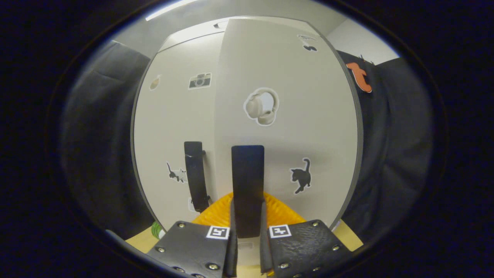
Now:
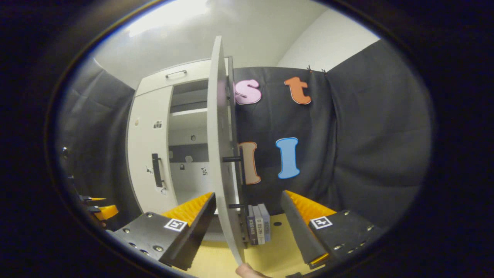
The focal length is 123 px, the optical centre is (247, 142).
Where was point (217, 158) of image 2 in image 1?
moved
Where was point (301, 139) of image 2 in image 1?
hidden
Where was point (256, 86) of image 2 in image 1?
hidden
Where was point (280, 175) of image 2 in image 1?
hidden
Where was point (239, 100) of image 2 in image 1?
hidden
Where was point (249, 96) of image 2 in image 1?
hidden
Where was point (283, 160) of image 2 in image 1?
hidden
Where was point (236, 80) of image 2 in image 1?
hidden
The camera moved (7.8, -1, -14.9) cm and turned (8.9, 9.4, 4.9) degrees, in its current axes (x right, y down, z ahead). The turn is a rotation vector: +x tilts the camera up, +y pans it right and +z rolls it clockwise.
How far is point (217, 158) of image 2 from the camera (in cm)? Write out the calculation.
Same point in image 1: it moved, so can't triangulate
Depth by eye ≈ 17.0 cm
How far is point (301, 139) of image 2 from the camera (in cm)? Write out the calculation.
Same point in image 1: hidden, so can't triangulate
Depth by eye ≈ 79.2 cm
